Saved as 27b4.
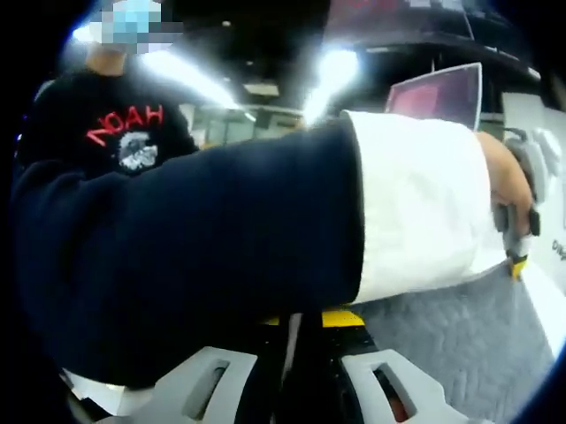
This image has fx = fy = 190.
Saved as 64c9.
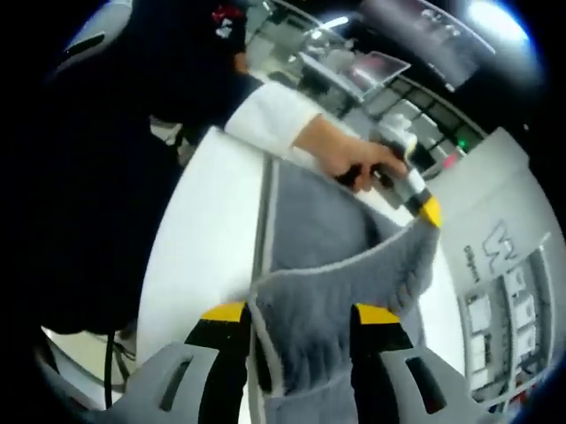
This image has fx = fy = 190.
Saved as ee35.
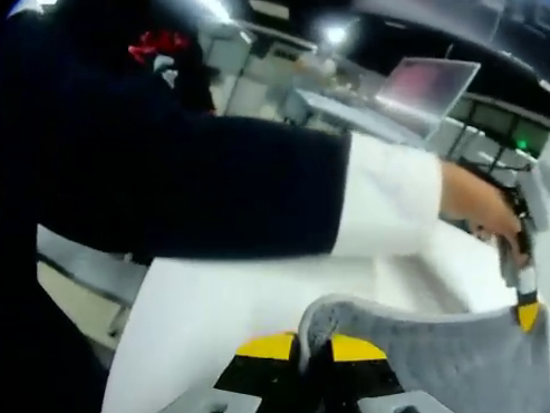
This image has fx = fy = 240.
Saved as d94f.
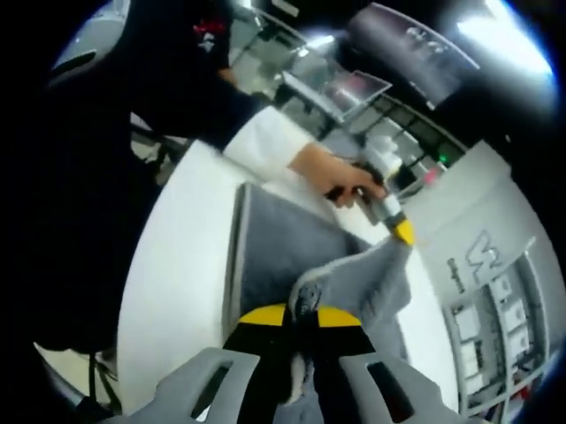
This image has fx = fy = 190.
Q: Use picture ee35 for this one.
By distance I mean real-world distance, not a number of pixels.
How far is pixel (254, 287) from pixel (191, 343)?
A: ~6.9 centimetres
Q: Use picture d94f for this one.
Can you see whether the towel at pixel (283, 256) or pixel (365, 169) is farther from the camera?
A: Pixel (365, 169)
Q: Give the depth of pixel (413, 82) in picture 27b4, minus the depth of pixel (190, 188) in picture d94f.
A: 12.2 centimetres
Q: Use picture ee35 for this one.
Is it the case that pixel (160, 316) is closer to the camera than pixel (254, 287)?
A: Yes
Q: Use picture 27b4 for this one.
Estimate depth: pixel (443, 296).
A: ~15.6 centimetres
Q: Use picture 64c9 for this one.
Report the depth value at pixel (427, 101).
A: ~283.5 centimetres
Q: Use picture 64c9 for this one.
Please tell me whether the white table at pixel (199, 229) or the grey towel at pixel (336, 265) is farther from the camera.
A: The grey towel
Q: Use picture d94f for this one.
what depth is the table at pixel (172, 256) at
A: ~13.3 centimetres
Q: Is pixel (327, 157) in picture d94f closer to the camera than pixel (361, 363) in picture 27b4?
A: No
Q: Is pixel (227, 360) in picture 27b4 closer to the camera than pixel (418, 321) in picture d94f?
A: Yes
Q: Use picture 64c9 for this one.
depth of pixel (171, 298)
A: ~10.1 centimetres
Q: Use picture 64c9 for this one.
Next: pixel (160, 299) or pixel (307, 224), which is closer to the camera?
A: Pixel (160, 299)
